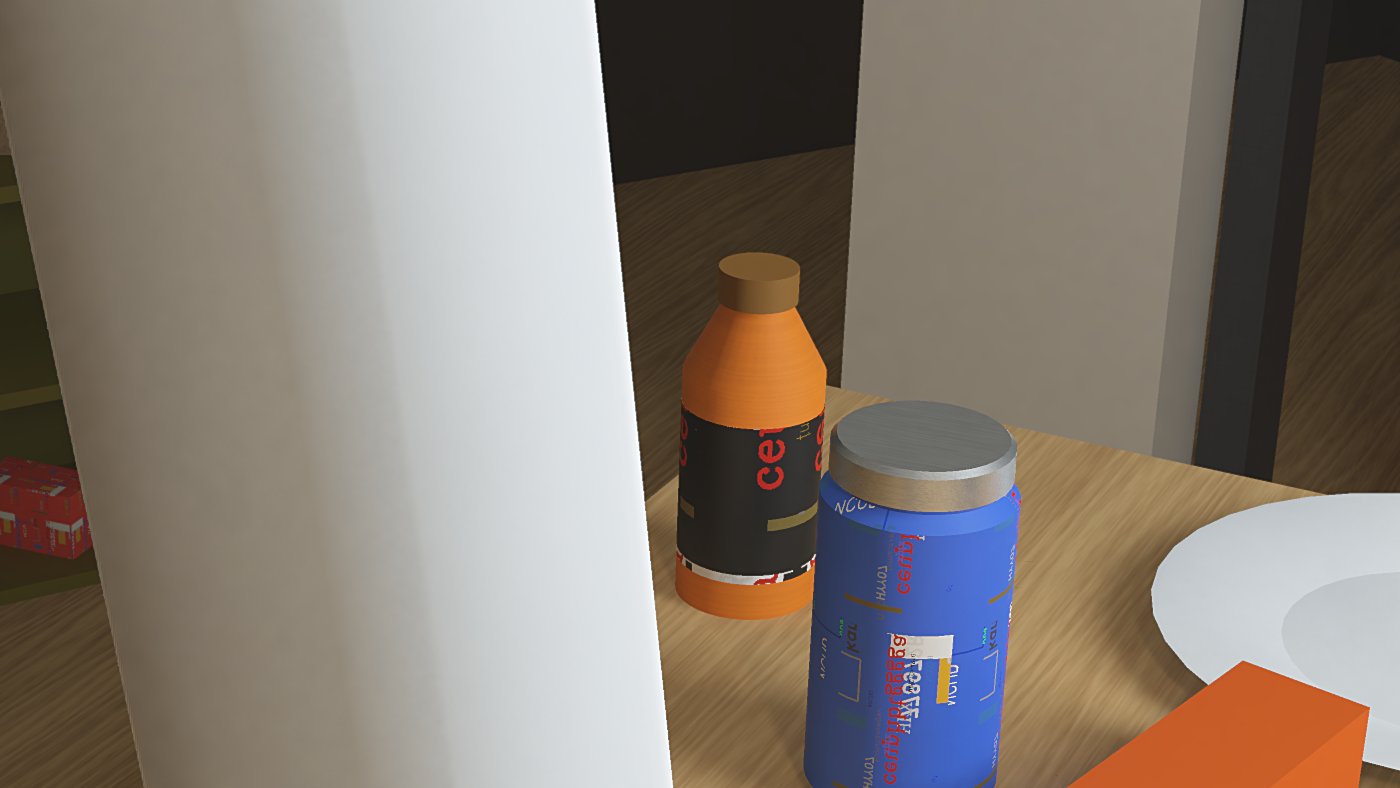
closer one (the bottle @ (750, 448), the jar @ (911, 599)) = The jar.
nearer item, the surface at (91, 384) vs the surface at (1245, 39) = The surface at (91, 384).
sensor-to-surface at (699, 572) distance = 1053 millimeters.
